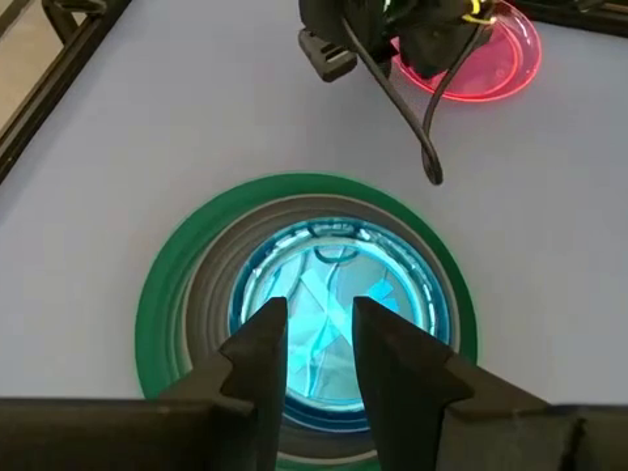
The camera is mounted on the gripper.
I'm trying to figure out how much farther back the surface at (43, 128) is than the surface at (397, 338). Any idea? Tell me briefly.
33.0 cm more distance.
I'm trying to figure out how much farther back the surface at (535, 346) is than the surface at (438, 369). Any idea? Tell me briefly.
27.6 cm more distance.
Checking: how far is the surface at (9, 138) from my camera right now? Tell me briefly.
The depth is 38.8 cm.
Checking: how far is the surface at (292, 85) from my camera right now? Tell me briefly.
I'd say 44.8 cm.
